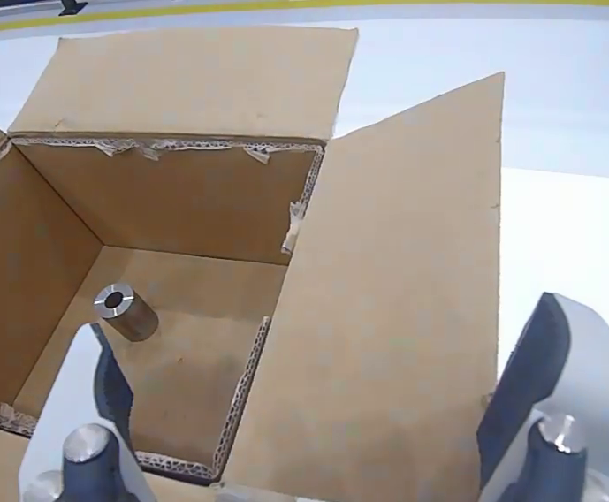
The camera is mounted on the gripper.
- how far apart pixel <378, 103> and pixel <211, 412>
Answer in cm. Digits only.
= 148.1
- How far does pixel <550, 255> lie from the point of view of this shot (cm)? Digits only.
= 39.5
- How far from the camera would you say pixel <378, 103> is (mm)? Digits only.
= 1629
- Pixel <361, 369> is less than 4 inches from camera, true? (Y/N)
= N
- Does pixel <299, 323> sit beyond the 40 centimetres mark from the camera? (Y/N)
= N
